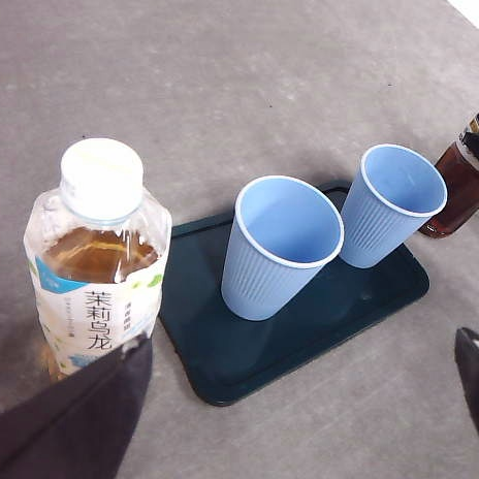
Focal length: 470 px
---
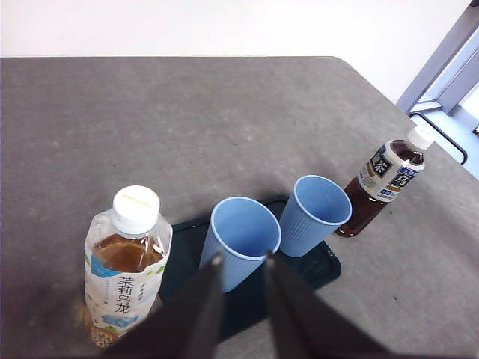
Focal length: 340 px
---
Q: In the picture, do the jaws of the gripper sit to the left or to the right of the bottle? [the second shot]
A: left
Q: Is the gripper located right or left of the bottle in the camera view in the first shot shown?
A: right
